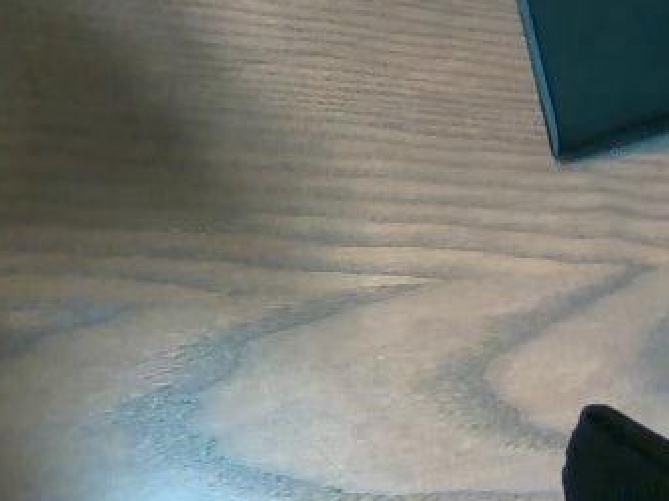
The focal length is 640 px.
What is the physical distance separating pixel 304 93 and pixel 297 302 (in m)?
0.074

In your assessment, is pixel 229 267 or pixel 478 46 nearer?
pixel 229 267

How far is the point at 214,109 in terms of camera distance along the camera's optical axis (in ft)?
0.690

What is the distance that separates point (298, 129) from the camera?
22.4cm

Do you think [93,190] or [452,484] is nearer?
[93,190]

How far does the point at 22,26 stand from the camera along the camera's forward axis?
185 millimetres

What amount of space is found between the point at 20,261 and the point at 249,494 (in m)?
0.101

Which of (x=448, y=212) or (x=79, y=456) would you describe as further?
(x=448, y=212)

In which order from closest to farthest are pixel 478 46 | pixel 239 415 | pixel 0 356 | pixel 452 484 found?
pixel 0 356, pixel 239 415, pixel 452 484, pixel 478 46

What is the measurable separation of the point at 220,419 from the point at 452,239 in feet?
0.356

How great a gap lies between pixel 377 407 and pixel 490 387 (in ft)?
0.157

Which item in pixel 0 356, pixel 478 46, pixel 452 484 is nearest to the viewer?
pixel 0 356

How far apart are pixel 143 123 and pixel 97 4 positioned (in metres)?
0.041

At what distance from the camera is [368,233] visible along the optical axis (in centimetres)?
23.2

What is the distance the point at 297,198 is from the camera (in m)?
0.221

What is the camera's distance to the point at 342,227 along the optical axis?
22.8 cm

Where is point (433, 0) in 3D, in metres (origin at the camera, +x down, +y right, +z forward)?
(-0.099, 0.039, 0.254)

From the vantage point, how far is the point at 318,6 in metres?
0.231

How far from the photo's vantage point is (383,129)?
239 mm

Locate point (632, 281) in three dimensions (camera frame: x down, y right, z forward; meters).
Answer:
(0.012, 0.125, 0.285)

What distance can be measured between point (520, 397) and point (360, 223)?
9.2 cm

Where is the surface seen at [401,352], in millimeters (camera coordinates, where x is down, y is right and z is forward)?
(36, 23, 234)

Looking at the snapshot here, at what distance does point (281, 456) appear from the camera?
0.211m
